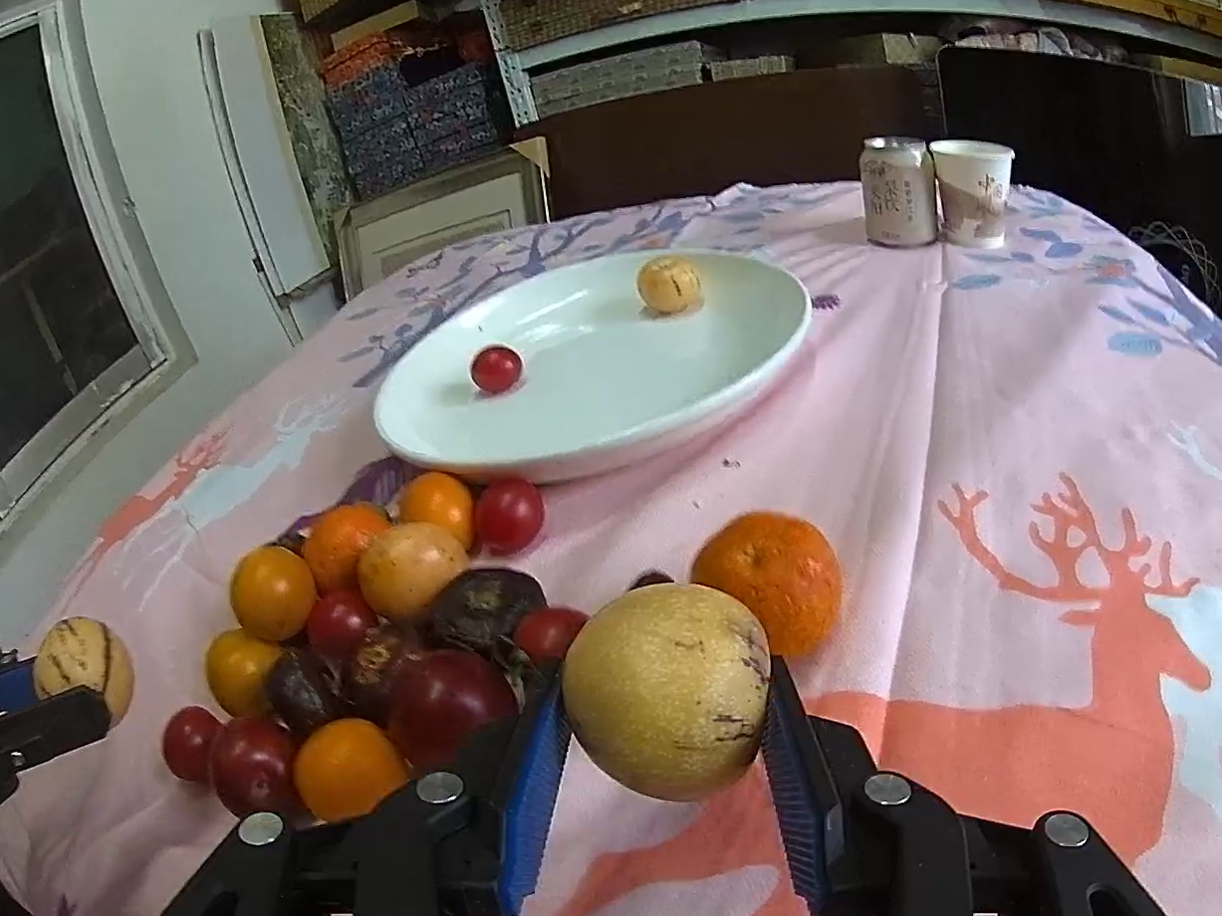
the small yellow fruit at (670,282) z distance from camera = 15 inches.
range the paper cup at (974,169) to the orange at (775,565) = 16 inches.
